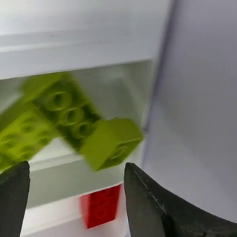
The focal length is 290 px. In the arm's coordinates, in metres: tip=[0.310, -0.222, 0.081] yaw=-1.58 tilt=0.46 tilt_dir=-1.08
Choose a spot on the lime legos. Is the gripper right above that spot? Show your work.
Lime legos: at (22, 131)
Spot straight below the gripper: (51, 123)
Offset right in the picture ≈ -0.018 m
Offset up in the picture ≈ -0.001 m
Picture right, in the arm's axes = (cos(yaw), sin(yaw)) = (cos(-1.58), sin(-1.58)) = (-0.009, -1.000)
Picture up, in the arm's axes = (-sin(yaw), cos(yaw)) = (1.000, -0.009)
Move = offset right · picture right + offset up · picture up = -0.018 · (-0.009, -1.000) + (-0.001) · (1.000, -0.009) = (-0.001, 0.018) m
New position = tip + move = (0.310, -0.222) + (-0.001, 0.018) = (0.309, -0.204) m
Length of the move = √((-0.001)² + 0.018²) = 0.018 m
Lined up (within 0.02 m)? 0.018 < 0.02, so yes
